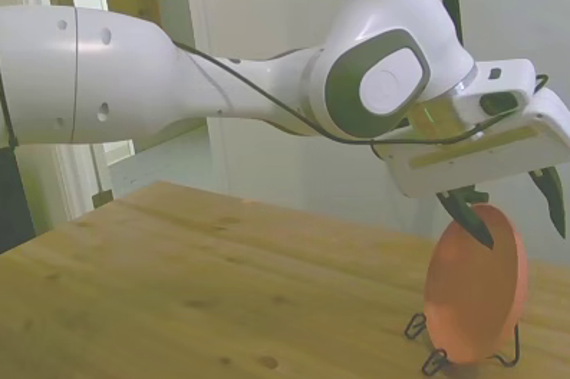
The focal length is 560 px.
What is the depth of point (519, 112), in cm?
53.1
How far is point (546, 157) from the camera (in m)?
0.552
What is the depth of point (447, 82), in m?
0.540
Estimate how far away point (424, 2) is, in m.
0.525
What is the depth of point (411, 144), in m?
0.616
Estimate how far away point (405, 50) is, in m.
0.504
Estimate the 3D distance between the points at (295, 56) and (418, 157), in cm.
18.2
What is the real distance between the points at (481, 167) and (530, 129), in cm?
6.6
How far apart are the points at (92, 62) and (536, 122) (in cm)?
41.3
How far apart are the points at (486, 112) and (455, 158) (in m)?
0.079
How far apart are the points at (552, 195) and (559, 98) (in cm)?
10.8
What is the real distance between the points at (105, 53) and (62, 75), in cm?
3.4
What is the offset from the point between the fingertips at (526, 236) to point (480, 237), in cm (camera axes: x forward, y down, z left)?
1.7, 0.5, 4.5
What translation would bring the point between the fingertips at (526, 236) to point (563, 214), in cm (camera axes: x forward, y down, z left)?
-4.9, -3.3, -1.4
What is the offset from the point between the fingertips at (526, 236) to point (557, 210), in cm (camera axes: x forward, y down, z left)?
-4.9, -3.7, -0.8
